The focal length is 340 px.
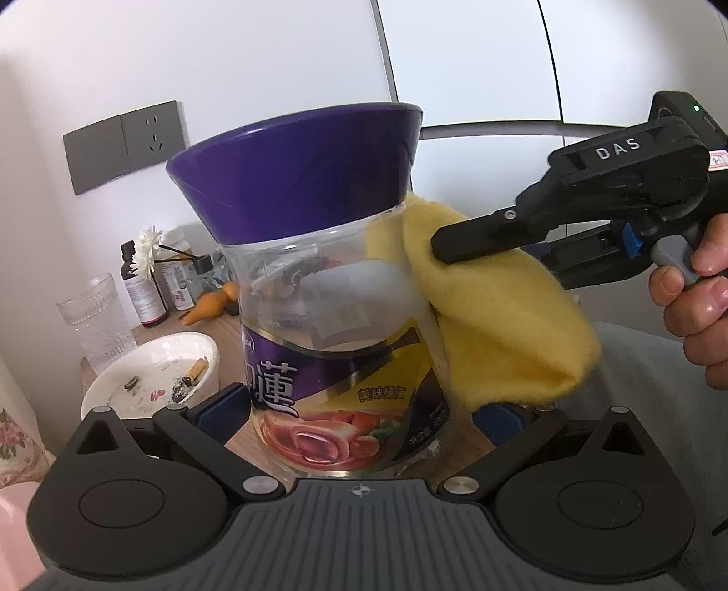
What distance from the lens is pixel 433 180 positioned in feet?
2.283

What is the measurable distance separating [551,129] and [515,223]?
20.71 inches

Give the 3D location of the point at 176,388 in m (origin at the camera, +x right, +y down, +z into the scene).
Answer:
(-0.149, 0.068, 0.241)

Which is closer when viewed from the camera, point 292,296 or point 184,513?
point 184,513

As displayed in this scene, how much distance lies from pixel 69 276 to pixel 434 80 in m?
0.721

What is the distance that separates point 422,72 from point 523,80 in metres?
0.215

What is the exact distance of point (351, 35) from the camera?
539mm

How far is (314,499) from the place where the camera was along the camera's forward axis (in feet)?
0.184

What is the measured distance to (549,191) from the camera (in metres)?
0.120

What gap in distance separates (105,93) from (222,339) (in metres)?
0.374

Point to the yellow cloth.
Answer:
(496, 314)

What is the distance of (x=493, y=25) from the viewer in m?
0.435

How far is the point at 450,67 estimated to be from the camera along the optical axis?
541 millimetres

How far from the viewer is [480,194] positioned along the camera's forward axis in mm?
637

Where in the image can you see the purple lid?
[295,168]

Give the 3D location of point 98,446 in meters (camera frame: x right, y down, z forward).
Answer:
(-0.072, 0.039, 0.067)

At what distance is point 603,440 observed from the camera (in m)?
0.065

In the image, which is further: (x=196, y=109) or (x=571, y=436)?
(x=196, y=109)

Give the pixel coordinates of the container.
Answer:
(327, 291)

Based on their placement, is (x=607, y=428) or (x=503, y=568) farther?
(x=607, y=428)

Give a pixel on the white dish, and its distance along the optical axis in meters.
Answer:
(150, 378), 0.267 meters
